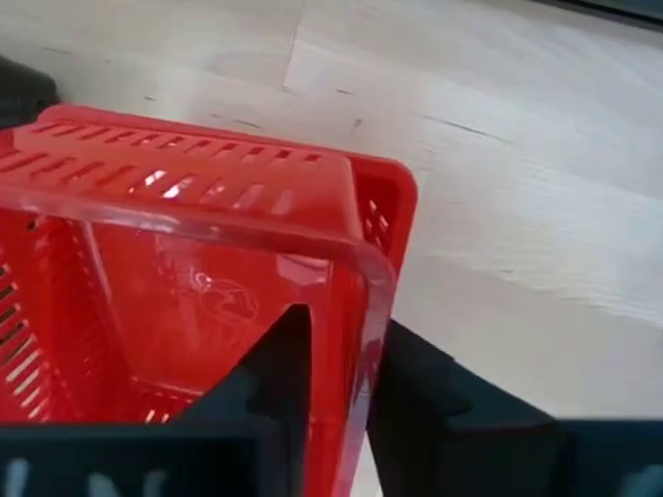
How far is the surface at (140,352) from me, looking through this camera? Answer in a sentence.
In this image, the depth of the surface at (140,352) is roughly 0.18 m.
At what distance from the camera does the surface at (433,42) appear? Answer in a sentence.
Looking through the camera, the surface at (433,42) is about 0.17 m away.
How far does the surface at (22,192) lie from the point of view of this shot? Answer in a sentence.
The camera sees the surface at (22,192) at a depth of 0.07 m.
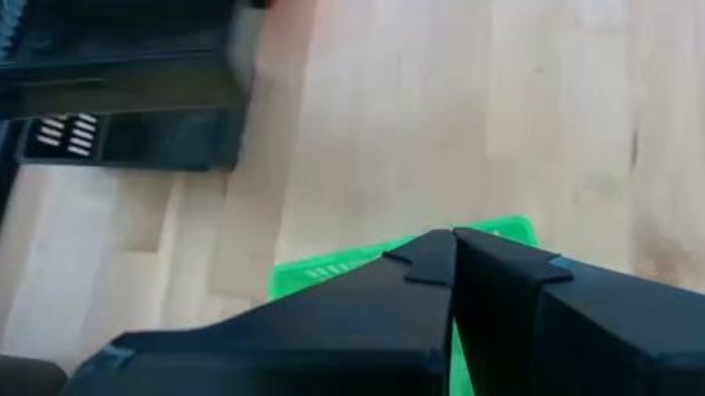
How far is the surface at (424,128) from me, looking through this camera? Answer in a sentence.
In this image, the depth of the surface at (424,128) is roughly 0.32 m.
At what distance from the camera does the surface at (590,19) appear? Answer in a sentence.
Looking through the camera, the surface at (590,19) is about 0.31 m away.
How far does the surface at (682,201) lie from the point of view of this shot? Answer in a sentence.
The camera sees the surface at (682,201) at a depth of 0.27 m.
